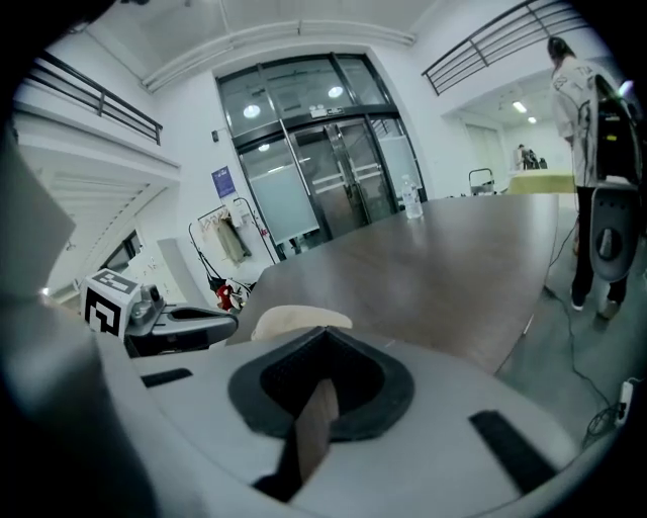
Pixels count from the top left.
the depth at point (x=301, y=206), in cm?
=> 268.2 centimeters.
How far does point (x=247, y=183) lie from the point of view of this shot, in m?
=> 2.347 meters.
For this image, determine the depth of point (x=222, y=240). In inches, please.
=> 71.5 inches.
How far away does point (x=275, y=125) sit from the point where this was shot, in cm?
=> 215.8 centimeters.
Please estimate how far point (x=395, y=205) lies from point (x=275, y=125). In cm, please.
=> 276.6 centimeters.
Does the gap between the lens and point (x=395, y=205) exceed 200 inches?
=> No.
